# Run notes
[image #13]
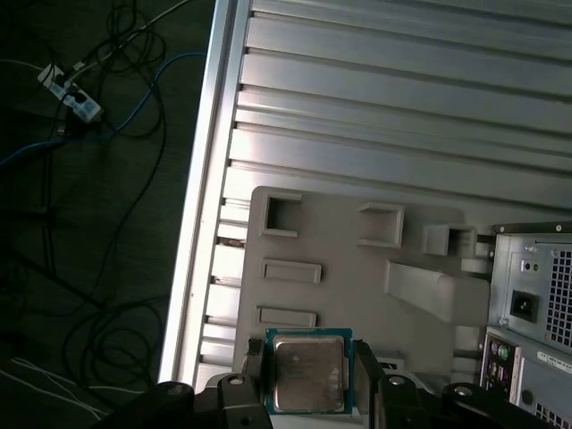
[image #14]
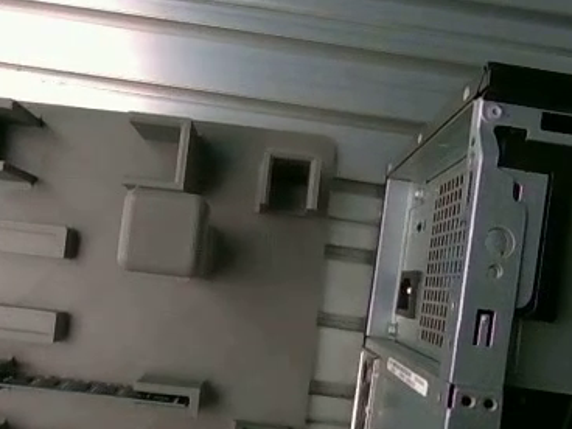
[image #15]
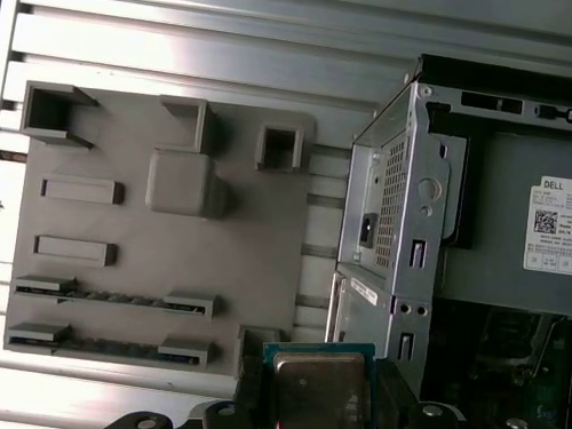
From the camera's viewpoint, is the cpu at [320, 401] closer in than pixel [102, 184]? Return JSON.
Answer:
{"answer": true}
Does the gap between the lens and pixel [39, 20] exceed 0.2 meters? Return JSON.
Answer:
{"answer": true}
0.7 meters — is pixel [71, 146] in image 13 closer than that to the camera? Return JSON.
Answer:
{"answer": false}
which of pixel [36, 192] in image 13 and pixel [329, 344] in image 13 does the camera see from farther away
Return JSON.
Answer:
{"answer": "pixel [36, 192] in image 13"}
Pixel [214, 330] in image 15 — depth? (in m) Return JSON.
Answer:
{"answer_m": 0.347}
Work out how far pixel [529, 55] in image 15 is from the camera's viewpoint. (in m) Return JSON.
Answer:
{"answer_m": 0.363}
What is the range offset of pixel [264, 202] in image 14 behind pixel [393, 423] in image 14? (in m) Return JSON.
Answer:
{"answer_m": 0.073}
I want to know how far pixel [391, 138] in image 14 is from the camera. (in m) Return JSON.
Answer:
{"answer_m": 0.368}
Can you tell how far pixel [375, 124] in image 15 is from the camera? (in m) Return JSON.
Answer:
{"answer_m": 0.276}
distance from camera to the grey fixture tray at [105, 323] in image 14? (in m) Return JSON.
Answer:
{"answer_m": 0.346}
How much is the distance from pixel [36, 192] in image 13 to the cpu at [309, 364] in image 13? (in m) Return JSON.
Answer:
{"answer_m": 1.326}
